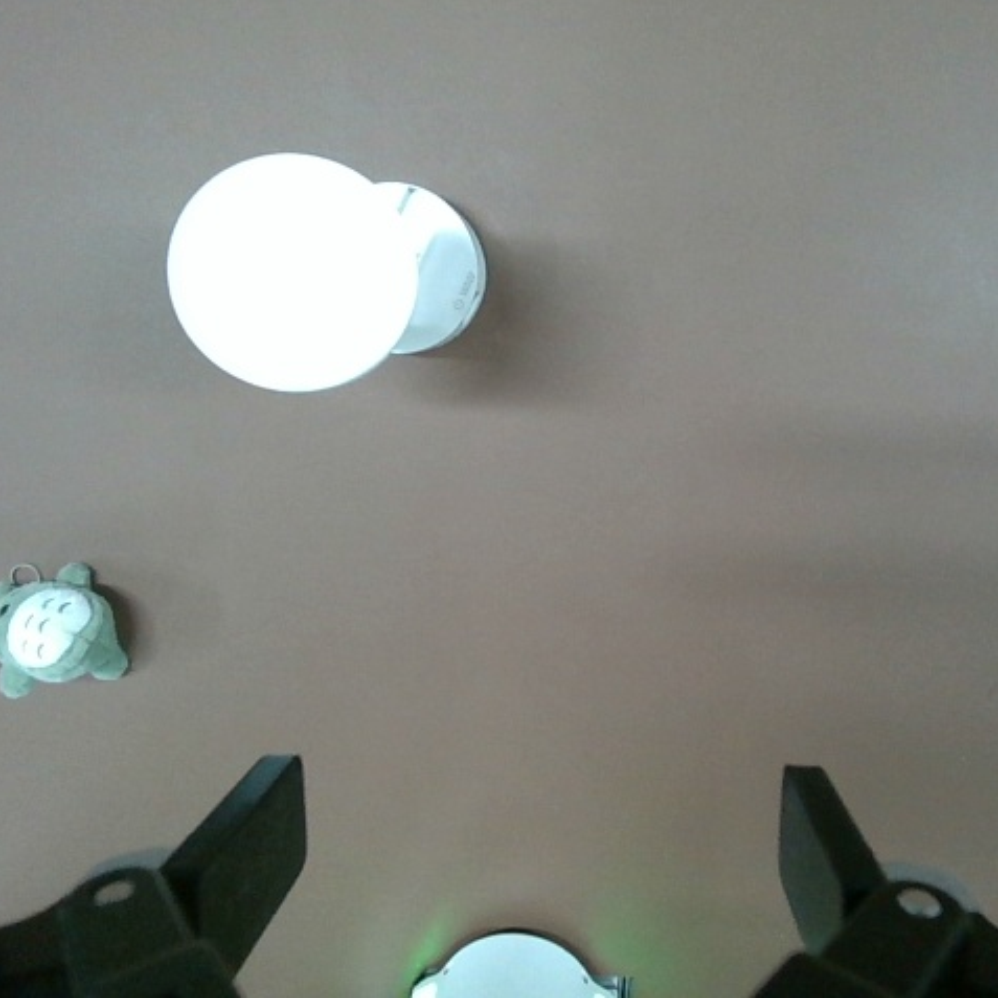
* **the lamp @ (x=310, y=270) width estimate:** 4.4 inches
